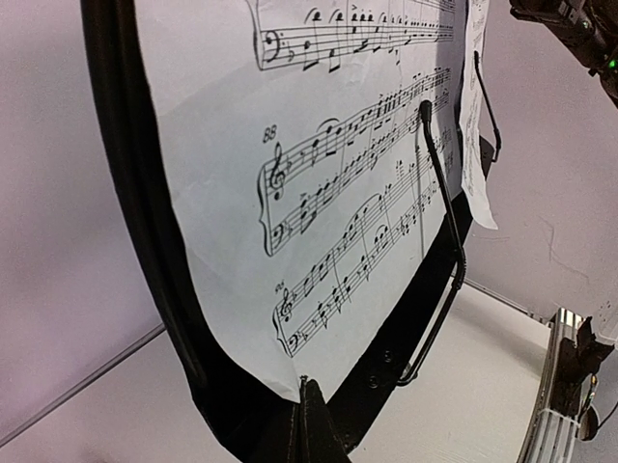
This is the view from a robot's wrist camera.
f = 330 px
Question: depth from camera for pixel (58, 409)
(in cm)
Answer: 43.8

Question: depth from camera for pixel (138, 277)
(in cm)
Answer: 55.3

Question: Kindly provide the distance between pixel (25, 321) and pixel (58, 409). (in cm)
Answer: 20.5

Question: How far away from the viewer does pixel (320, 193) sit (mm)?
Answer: 85

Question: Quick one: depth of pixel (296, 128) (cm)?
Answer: 7.0

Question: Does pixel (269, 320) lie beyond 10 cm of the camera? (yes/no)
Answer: No

